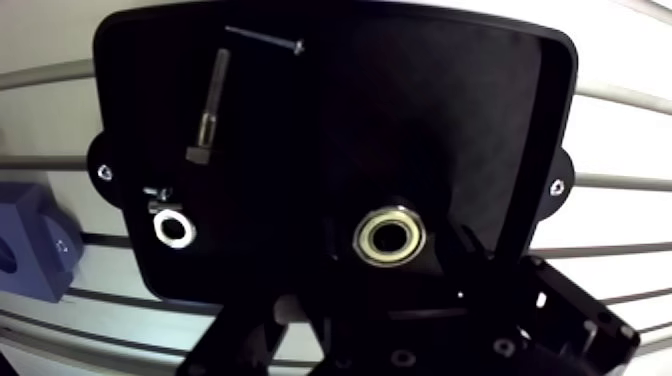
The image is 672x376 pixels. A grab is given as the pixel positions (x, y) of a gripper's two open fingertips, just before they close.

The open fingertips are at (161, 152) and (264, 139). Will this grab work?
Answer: Yes

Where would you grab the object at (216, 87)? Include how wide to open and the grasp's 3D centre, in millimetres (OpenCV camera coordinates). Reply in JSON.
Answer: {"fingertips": [[183, 96], [249, 109]], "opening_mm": 29, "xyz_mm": [-43, -36, 149]}

